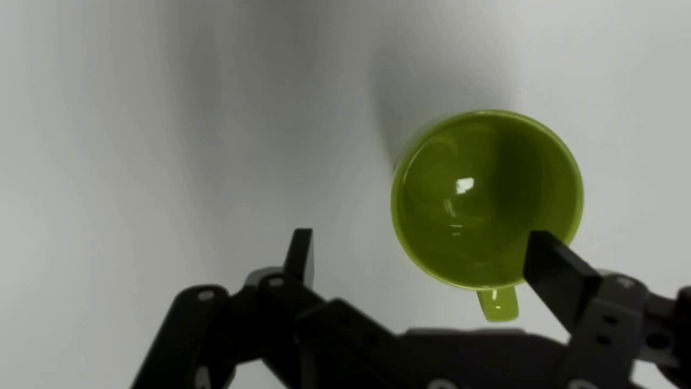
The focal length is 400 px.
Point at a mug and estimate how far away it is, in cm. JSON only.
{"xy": [480, 200], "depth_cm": 27.1}
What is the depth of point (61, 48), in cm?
29.0
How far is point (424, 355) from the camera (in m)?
0.078
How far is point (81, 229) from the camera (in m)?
0.323
